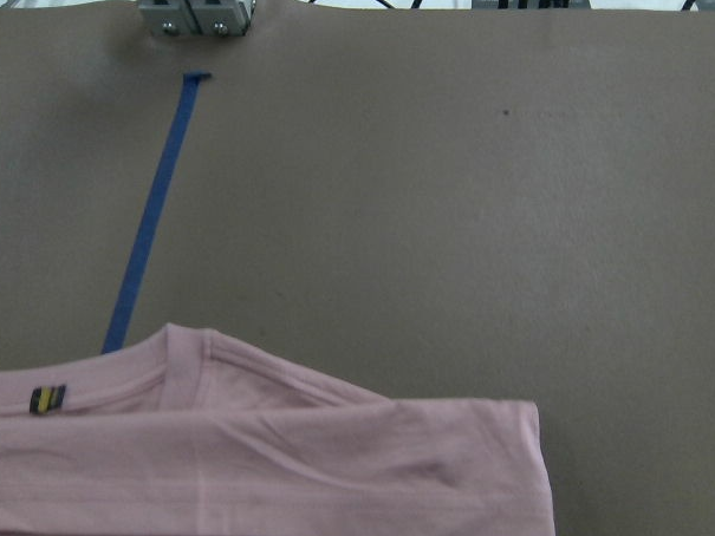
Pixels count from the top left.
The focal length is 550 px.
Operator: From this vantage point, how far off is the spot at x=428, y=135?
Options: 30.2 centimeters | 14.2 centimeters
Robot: 30.2 centimeters
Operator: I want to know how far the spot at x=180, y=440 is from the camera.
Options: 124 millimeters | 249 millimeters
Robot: 249 millimeters
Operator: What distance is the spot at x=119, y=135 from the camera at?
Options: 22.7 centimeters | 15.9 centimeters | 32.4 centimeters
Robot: 32.4 centimeters
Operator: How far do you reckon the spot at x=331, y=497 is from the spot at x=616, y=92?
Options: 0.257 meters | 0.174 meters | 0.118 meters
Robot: 0.257 meters
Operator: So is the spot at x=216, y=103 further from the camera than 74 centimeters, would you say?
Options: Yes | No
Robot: No
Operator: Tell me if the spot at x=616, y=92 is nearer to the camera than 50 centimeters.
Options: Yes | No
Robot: Yes
